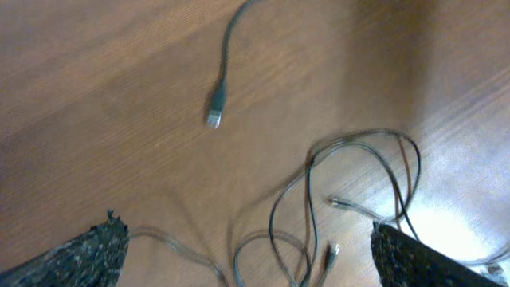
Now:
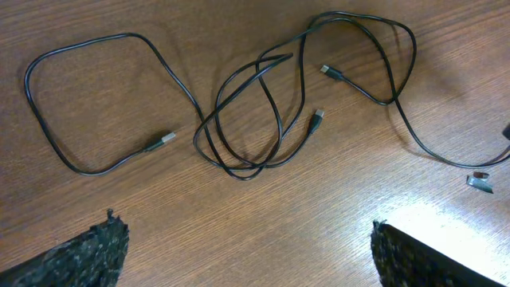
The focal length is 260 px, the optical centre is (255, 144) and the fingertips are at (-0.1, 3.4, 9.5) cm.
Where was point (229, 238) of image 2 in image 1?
out of view
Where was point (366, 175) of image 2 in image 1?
out of view
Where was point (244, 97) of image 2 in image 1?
[259, 251]
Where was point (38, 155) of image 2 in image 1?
out of view
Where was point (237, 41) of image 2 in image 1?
[243, 193]
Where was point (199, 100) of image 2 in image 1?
[218, 262]
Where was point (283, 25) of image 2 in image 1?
[286, 164]
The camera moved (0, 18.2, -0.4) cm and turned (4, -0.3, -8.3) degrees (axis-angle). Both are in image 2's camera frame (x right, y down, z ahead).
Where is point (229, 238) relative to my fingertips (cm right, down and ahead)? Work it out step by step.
Same point in image 1: out of view, so can't triangulate
Estimated depth ≈ 25.3 cm
Right of the camera ≈ -2.6 cm
Down from the camera ≈ 9.3 cm
From the fingertips = (right, down, depth) - fingertips = (-2.6, 9.3, 25.3) - (-0.1, 3.4, 9.5) = (-2.5, 5.9, 15.8) cm
Between the fingers? no
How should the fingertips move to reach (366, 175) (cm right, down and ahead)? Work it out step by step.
Same point in image 1: out of view, so can't triangulate
Estimated depth ≈ 28.5 cm
Right of the camera ≈ 12.3 cm
Down from the camera ≈ 3.5 cm
From the fingertips = (right, down, depth) - fingertips = (12.3, 3.5, 28.5) - (-0.1, 3.4, 9.5) = (12.4, 0.1, 19.0) cm
Between the fingers? no
